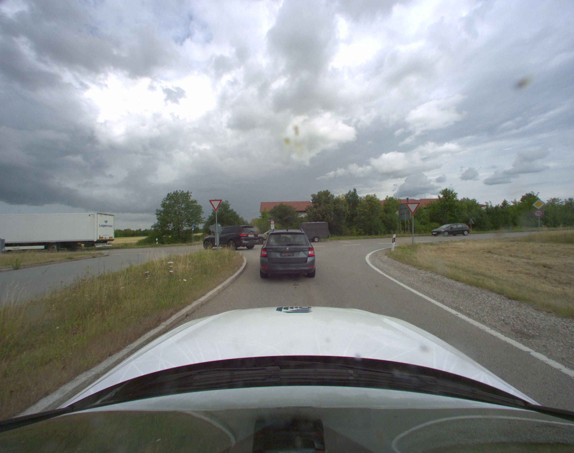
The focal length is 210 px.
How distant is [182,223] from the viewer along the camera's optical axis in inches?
1262

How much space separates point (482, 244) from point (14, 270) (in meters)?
24.1

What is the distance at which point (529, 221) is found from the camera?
39719 mm

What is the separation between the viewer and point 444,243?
14.4m

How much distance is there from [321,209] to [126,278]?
31048 millimetres

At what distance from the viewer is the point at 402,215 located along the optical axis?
32.3 metres

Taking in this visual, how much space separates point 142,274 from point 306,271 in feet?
15.1

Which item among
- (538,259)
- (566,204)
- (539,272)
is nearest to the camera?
(539,272)

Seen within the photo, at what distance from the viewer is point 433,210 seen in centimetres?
4253

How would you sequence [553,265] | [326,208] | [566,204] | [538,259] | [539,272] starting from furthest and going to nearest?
[566,204] > [326,208] > [538,259] > [553,265] > [539,272]

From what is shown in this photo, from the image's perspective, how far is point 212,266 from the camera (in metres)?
7.06

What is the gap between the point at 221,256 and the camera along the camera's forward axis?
9428mm

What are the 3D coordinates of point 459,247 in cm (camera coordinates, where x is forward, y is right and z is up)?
(1260, 987, -128)

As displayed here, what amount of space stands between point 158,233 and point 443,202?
49384 mm

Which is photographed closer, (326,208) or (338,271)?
(338,271)

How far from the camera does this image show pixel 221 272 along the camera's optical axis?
648cm

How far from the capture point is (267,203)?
63.5m

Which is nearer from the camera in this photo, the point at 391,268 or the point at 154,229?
the point at 391,268

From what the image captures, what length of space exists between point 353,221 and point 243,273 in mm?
38477

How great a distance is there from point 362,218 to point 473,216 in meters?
21.0

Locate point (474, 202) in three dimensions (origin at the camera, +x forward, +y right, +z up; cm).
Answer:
(4136, 3541, 437)

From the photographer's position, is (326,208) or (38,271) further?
(326,208)

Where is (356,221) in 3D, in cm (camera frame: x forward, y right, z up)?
(3970, 1218, 73)
